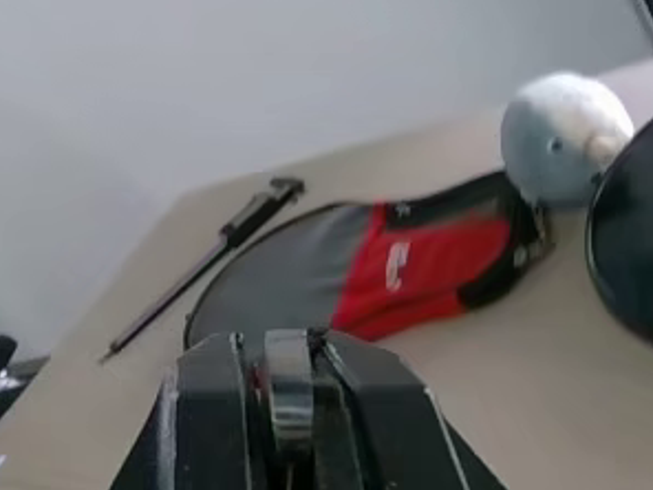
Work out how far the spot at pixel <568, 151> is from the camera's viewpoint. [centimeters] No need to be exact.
49 cm
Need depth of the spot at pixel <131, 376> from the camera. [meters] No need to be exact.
0.70 m
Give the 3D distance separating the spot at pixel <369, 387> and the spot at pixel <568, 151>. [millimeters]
437 mm
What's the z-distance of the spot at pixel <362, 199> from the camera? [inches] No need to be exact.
27 in
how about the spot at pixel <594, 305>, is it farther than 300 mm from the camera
yes
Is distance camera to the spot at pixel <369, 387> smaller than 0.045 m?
no
